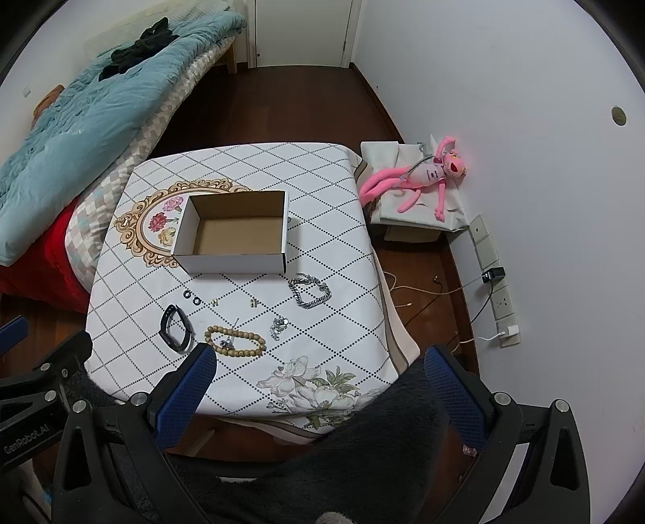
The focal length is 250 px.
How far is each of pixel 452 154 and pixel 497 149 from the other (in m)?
0.19

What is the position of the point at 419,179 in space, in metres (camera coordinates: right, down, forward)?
(0.364, -0.348, 0.821)

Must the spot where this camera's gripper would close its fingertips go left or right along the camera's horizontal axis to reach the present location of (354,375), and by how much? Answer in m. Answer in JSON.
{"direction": "right", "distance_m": 0.050}

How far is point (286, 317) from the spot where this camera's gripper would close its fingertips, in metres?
0.26

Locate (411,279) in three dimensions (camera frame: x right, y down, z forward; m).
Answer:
(0.352, 0.025, 0.914)

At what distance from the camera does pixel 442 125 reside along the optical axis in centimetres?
79.9

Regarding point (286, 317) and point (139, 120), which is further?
point (139, 120)

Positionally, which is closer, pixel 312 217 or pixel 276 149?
pixel 312 217

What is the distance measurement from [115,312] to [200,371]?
0.42 m

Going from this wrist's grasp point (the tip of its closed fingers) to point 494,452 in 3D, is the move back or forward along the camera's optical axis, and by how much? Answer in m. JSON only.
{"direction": "back", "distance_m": 0.090}

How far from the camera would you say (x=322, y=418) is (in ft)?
1.16

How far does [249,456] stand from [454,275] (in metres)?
0.98

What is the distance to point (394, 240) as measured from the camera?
889 mm

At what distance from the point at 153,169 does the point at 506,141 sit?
38.62 inches

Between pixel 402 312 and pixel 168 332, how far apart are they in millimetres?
750

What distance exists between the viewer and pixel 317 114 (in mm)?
1313

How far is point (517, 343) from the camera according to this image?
548 mm

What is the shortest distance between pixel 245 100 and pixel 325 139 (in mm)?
718

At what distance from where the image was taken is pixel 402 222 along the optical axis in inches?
31.18

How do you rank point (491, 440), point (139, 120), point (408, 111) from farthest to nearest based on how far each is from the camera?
point (408, 111), point (139, 120), point (491, 440)

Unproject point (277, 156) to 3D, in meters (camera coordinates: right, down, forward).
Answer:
(-0.099, -0.270, 0.523)

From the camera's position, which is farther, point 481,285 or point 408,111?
point 408,111

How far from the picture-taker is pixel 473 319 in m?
0.77

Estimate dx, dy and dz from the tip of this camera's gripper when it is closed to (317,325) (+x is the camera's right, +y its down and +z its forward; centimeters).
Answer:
(-0.6, 4.5, 25.1)

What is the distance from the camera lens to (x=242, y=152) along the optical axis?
522 millimetres

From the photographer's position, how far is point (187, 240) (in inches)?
15.04

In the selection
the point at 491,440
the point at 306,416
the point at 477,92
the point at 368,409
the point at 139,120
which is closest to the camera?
the point at 491,440
